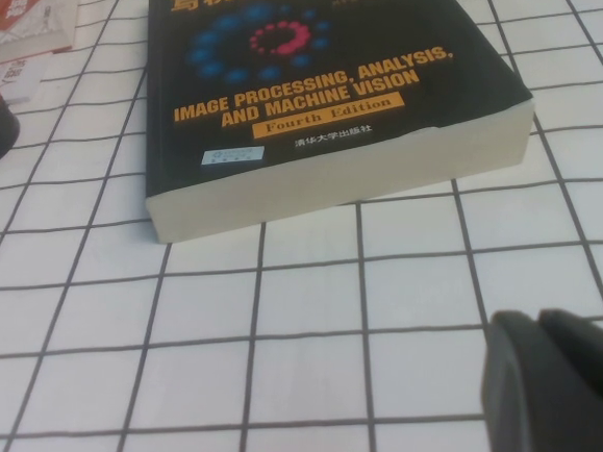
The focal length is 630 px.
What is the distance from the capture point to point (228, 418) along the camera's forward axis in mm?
241

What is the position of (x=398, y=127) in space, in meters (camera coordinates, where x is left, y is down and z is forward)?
(-0.046, -0.047, 0.299)

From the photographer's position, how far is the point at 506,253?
0.902 ft

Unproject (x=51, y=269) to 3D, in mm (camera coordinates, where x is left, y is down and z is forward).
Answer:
(126, 22, 316)

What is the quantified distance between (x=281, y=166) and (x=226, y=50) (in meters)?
0.120

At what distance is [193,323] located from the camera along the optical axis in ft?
0.908

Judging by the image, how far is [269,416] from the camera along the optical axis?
23.9 centimetres

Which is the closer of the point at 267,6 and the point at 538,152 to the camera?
the point at 538,152

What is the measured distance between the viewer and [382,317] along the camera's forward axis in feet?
0.858

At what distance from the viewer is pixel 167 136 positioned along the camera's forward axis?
332mm

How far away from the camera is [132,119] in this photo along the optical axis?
0.400 meters

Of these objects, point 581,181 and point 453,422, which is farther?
point 581,181

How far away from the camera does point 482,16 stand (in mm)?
422

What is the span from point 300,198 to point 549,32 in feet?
0.670

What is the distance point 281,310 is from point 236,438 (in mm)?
60

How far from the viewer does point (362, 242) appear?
295 mm

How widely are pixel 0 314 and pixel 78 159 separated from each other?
0.115 meters

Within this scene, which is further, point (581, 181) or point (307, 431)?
point (581, 181)

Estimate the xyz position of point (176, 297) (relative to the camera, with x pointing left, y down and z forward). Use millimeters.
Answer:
(58, 33, 290)

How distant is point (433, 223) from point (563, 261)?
58 mm

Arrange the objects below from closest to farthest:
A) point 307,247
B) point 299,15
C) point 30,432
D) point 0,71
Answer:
point 30,432 → point 307,247 → point 299,15 → point 0,71

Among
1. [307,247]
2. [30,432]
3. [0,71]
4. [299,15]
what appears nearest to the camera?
[30,432]
